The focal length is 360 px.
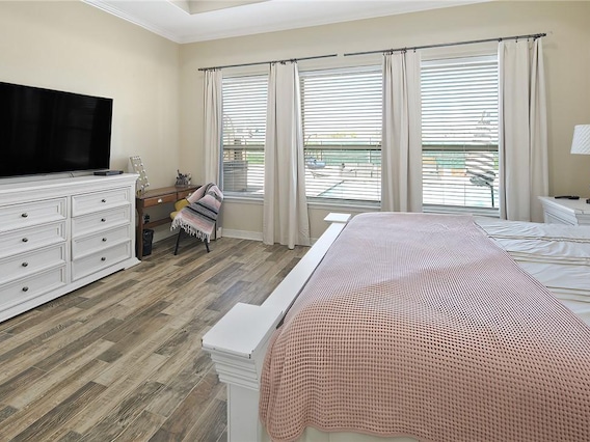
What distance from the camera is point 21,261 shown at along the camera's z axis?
2609mm

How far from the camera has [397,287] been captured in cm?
123

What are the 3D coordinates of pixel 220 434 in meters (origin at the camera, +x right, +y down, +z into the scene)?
(-0.33, 0.94, 1.55)

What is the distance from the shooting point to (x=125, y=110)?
4.10 metres

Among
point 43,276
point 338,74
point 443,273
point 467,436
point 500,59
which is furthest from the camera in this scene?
point 338,74

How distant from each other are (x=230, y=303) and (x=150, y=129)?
2791 mm

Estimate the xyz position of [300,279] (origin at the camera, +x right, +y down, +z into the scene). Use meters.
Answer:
(0.02, 0.27, 1.61)

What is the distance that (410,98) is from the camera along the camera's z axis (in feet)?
12.7

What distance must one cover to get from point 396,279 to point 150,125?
4174mm

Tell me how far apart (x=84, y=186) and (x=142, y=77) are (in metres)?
1.92

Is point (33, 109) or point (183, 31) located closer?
point (33, 109)

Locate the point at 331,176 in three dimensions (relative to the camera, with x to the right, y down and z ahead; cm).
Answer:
(46, -55, 450)

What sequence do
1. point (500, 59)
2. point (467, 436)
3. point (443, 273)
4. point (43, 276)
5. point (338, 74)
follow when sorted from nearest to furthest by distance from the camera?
point (467, 436), point (443, 273), point (43, 276), point (500, 59), point (338, 74)

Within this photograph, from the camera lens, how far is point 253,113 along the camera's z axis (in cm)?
476

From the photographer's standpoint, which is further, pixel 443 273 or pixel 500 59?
pixel 500 59

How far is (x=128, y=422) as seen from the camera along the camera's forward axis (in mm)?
1594

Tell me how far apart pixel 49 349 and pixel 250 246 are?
2664 millimetres

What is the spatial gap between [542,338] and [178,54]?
5321mm

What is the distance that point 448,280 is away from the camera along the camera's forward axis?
51.7 inches

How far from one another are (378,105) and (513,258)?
118 inches

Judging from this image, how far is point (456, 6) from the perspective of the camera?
3.76 m

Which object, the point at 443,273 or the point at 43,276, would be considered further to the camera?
the point at 43,276

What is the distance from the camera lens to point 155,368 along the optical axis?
201 centimetres
